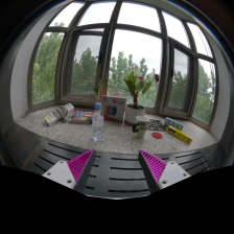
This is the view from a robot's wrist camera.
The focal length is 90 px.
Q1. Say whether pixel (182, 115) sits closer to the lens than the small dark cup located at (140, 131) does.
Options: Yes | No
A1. No

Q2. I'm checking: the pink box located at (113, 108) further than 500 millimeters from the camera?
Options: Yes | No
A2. Yes

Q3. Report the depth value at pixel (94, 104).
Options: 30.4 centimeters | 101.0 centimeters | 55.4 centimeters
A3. 101.0 centimeters

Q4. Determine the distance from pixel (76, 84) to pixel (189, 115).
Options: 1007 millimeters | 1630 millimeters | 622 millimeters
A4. 1630 millimeters

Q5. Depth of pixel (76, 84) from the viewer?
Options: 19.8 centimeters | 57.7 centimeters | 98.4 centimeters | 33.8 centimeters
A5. 98.4 centimeters

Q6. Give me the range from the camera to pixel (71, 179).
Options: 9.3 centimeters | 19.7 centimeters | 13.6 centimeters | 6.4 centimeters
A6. 6.4 centimeters

